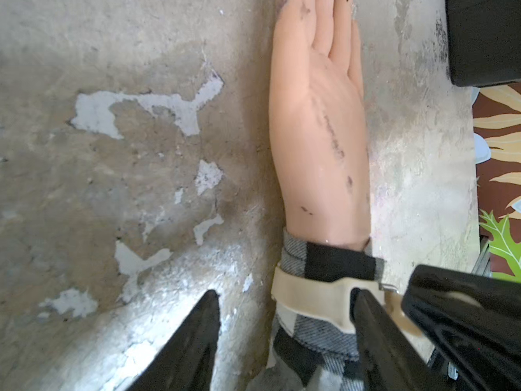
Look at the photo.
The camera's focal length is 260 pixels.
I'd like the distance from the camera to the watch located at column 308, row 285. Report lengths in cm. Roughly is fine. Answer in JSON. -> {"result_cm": 12}
